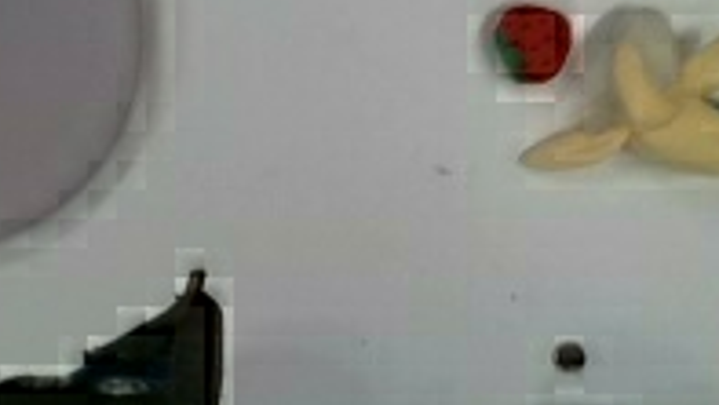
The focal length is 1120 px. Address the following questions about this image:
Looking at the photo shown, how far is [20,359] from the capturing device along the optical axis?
0.573 metres

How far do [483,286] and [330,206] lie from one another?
0.296 ft

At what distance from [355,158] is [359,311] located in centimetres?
8.1

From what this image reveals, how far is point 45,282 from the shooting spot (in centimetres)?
57.1

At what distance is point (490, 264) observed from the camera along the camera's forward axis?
23.71 inches

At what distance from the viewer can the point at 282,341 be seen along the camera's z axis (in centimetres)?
59.9

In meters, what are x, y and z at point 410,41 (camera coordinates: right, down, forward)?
(0.027, -0.085, 0.596)

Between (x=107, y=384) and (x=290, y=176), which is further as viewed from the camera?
(x=290, y=176)

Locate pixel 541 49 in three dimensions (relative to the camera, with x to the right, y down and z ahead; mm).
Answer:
(93, -79, 582)

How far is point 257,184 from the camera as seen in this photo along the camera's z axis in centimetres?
58.9

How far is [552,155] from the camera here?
593mm

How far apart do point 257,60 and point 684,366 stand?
274 millimetres

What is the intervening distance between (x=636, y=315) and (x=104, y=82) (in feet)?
0.990

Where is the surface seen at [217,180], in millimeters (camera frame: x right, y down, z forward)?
(-74, -11, 584)

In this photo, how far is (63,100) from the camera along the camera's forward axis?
547 millimetres

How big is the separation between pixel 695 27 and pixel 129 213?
0.315 m

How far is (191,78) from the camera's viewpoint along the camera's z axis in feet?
1.883

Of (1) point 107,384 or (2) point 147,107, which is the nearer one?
(1) point 107,384

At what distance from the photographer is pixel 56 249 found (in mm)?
568

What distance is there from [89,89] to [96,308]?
0.378 ft

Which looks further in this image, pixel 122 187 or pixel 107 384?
pixel 122 187
